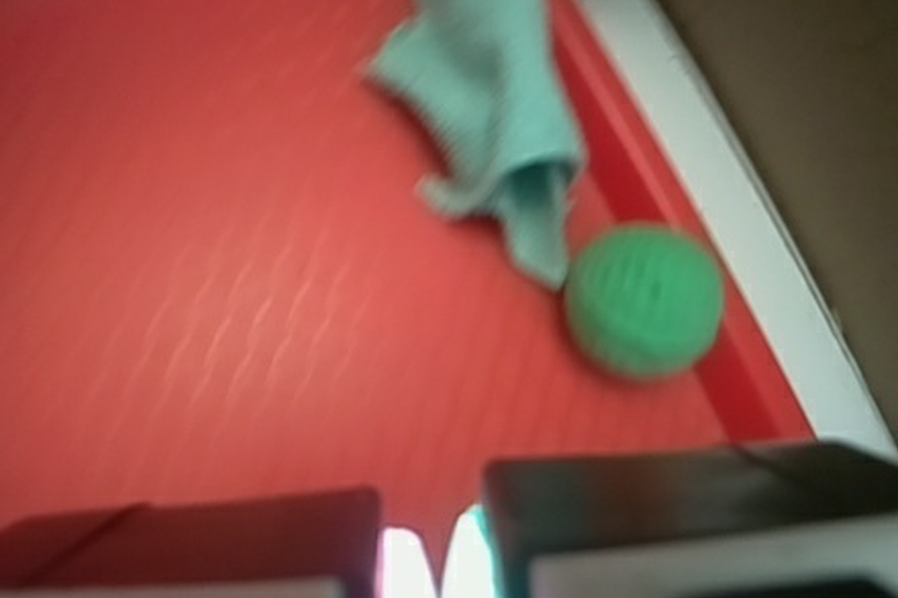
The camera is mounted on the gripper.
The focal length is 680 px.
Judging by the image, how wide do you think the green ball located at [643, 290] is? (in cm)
approx. 4.1 centimeters
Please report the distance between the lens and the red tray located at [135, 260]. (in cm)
approx. 17.8 centimeters
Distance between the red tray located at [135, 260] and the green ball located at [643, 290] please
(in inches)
approx. 5.3 inches
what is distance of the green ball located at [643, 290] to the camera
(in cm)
approx. 17.1 centimeters
